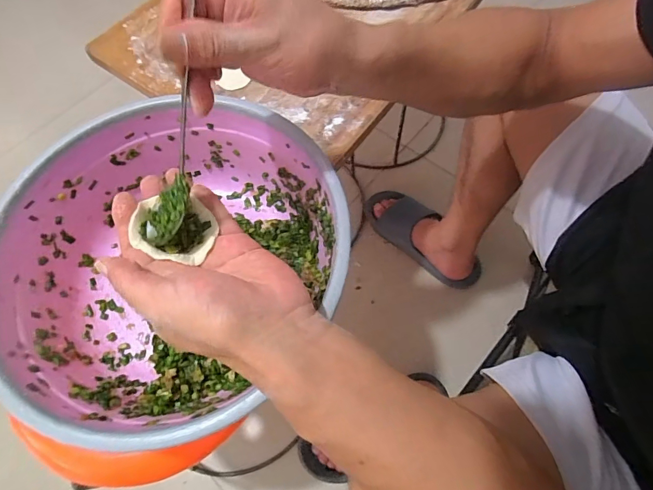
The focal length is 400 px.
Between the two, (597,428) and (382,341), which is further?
(382,341)

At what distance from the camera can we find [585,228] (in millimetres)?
512

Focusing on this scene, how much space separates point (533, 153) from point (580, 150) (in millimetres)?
114

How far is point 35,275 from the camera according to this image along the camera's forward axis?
355mm

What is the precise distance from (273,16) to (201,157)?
232 mm

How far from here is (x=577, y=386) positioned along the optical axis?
1.436 ft

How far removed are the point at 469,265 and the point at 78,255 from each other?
666mm

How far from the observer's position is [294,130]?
35.8 centimetres

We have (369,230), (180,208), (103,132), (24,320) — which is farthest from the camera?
(369,230)

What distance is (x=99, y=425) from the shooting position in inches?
11.06

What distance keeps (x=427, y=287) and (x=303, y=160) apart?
22.58 inches

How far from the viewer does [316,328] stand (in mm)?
248

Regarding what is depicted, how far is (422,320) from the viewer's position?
0.84 metres

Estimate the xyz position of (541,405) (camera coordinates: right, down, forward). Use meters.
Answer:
(0.213, 0.157, 0.419)

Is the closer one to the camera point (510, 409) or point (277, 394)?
point (277, 394)

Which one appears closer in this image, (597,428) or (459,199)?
(597,428)

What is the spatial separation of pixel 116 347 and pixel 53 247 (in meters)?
0.11

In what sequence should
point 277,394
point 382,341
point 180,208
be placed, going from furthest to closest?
point 382,341 → point 180,208 → point 277,394

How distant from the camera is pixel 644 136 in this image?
0.47m

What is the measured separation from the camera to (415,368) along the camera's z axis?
2.599 feet

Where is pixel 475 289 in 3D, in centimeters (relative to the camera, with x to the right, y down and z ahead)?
(30.9, 8.9, 85.8)

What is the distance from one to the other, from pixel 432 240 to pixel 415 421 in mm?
585

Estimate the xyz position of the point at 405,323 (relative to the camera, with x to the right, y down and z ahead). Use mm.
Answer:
(159, 157, 836)
